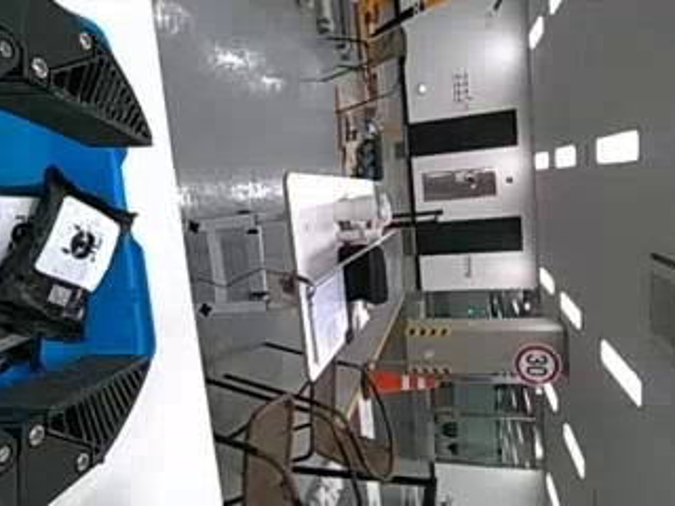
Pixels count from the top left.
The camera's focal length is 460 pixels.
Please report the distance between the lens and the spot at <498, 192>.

Approximately 7875 millimeters.

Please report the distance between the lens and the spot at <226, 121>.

Approximately 2464 millimeters.

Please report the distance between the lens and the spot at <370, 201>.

Approximately 1605 millimeters.

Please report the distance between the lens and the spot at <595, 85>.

Approximately 5123 millimeters.

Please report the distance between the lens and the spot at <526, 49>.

Approximately 7570 millimeters.

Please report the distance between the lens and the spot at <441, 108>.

Approximately 7936 millimeters.

